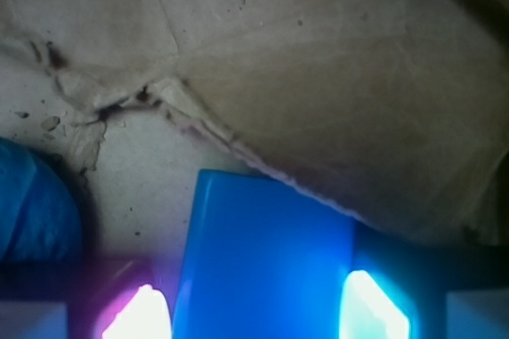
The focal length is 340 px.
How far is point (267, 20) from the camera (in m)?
0.072
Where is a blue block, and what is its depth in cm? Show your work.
Pixel: (267, 259)
Edge pixels: (180, 283), (339, 303)
Size in pixels = √((339 - 180)² + (303 - 283)²) = 160 px
Actual size ≈ 3.0 cm
Distance from the camera = focal length · actual size / size in pixels = 340 · 3.0 / 160 = 6.4 cm
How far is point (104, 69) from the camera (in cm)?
6.4
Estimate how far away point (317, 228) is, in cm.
6.2
